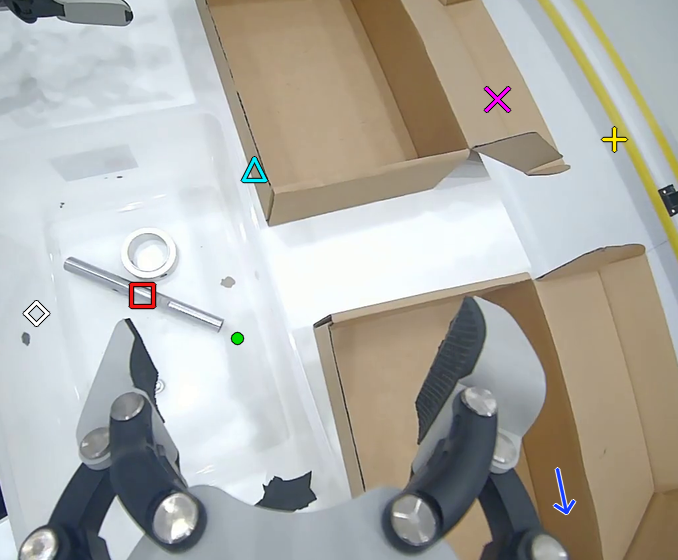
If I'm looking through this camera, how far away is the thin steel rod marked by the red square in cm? 27.3
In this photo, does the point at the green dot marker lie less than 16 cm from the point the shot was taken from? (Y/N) N
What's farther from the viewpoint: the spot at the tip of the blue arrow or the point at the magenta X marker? point at the magenta X marker
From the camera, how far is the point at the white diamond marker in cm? 23.4
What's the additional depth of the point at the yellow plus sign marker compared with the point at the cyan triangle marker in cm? 124.3
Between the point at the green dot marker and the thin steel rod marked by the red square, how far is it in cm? 9.6
